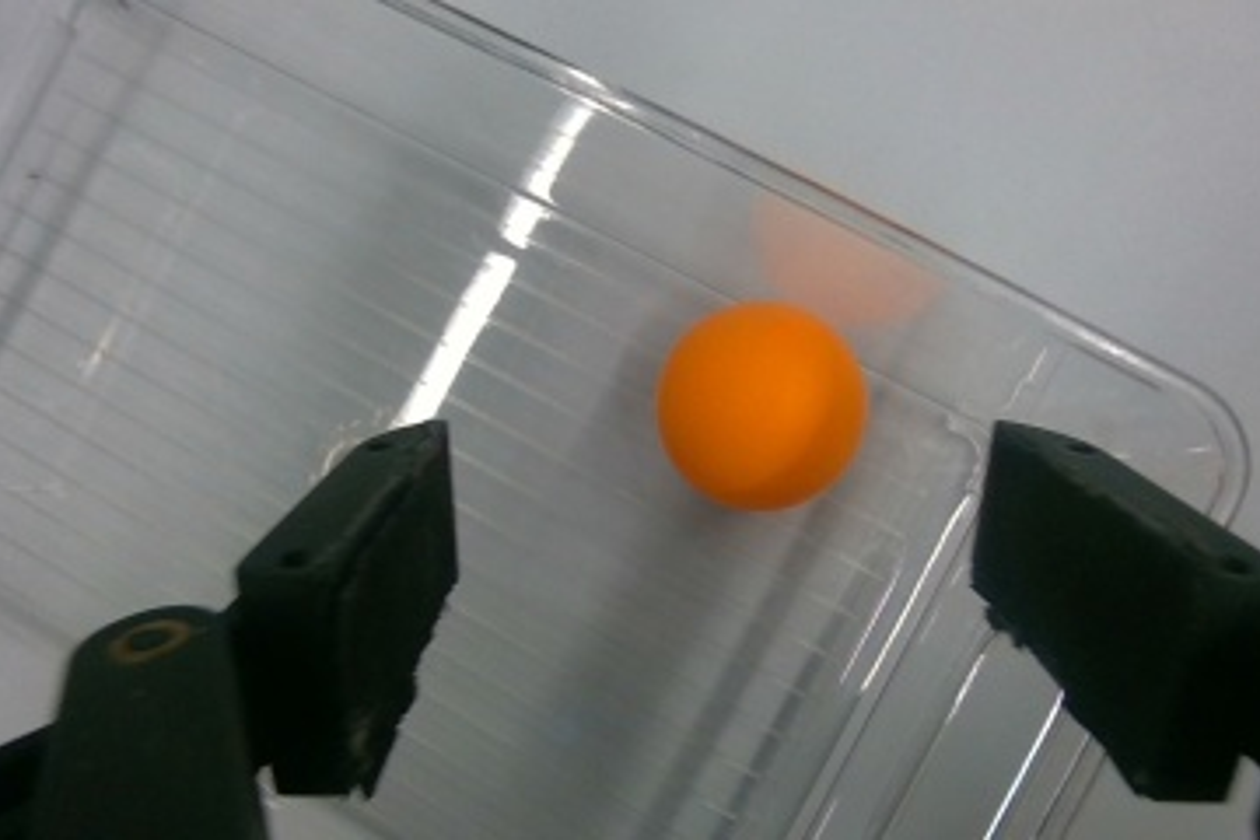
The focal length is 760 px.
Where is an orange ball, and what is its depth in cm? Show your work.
Pixel: (761, 400)
Edge pixels: (659, 407), (866, 407)
Span in the image = 866 - 659 = 207 px
Physical span ~ 3.7 cm
Depth = focal length * physical span / span in the image = 760 * 3.7 / 207 = 13.6 cm
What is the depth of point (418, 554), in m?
0.088
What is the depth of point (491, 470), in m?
0.177
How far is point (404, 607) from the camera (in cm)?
8.3
